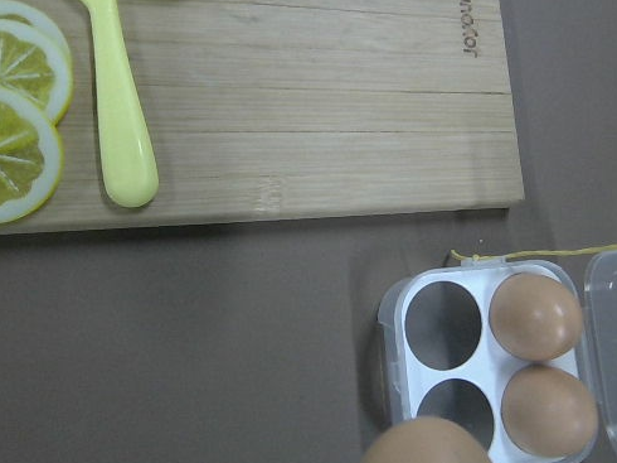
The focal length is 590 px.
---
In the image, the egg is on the right.
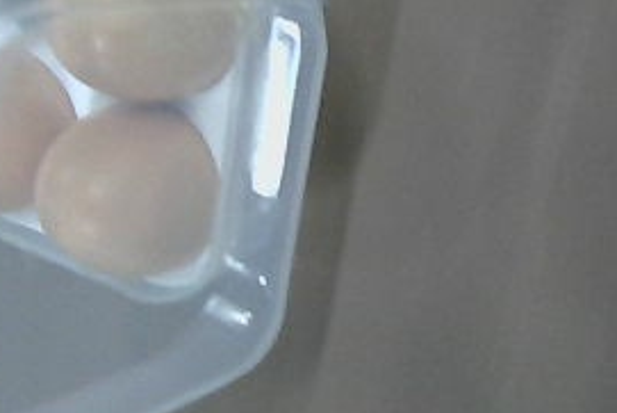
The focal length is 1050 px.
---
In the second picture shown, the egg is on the left.
